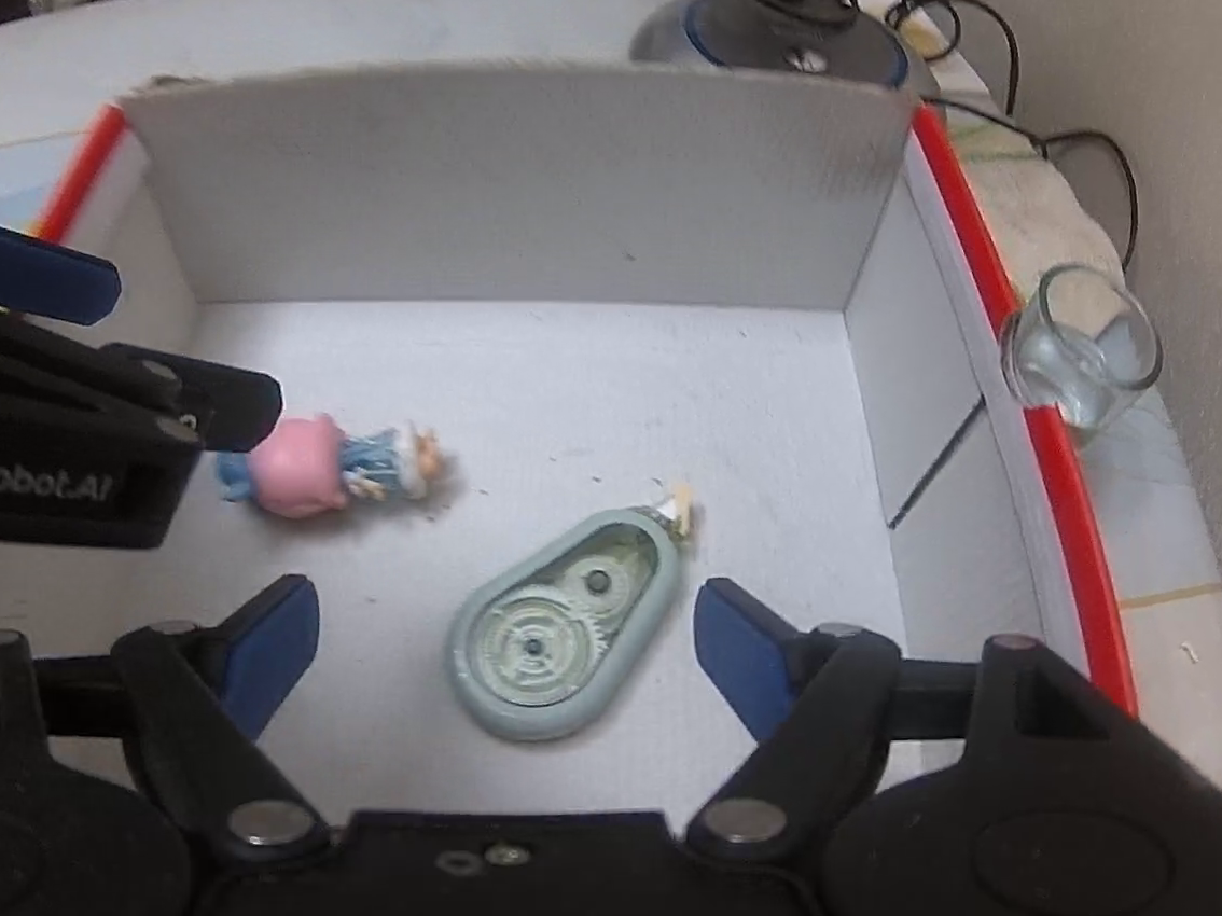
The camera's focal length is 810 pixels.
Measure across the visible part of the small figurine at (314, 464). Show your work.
Actual size ≈ 7.6 cm
Opposite edges: (221, 480), (438, 445)
Apparent size = √((438 − 221)² + (480 − 445)²) = 220 px
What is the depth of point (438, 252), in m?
0.308
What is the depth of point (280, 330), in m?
0.324
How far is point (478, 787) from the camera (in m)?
0.224
